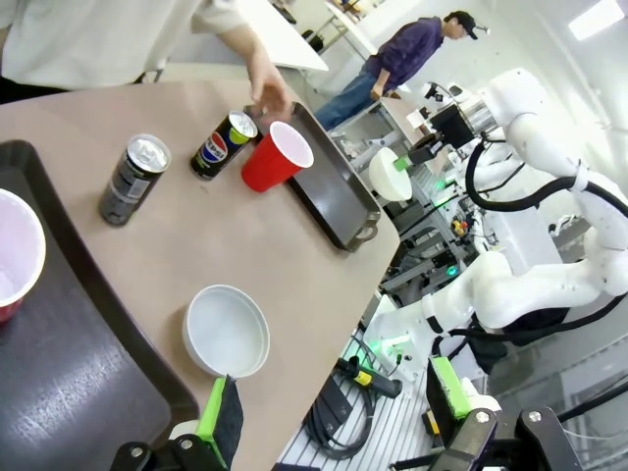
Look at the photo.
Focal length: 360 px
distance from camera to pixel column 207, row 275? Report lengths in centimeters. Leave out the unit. 46.1
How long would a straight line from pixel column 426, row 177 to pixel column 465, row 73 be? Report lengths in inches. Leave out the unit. 62.5
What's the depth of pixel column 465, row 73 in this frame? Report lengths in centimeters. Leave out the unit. 307.6
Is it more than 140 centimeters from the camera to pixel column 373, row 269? Nope.
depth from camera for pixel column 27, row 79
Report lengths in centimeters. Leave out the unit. 36.5
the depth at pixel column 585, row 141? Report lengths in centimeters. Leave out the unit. 275.1
